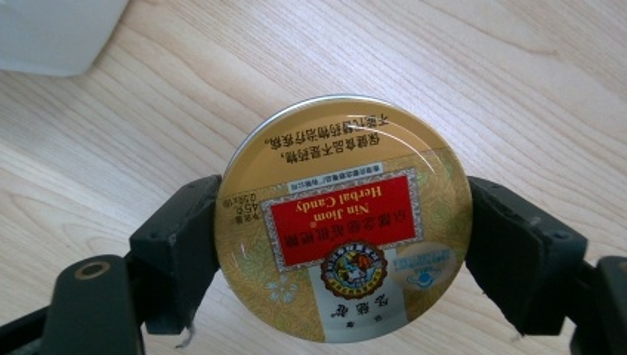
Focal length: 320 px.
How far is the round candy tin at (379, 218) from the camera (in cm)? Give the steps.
Physical size ≈ 6.7 cm
Opposite edges: (216, 218), (470, 218)
Size in the image = 470 − 216 = 254 px
Distance = focal length × physical size / size in the image = 320 × 6.7 / 254 = 8.4 cm
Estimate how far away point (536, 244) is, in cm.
6.6
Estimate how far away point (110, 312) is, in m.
0.053
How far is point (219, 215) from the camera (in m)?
0.081
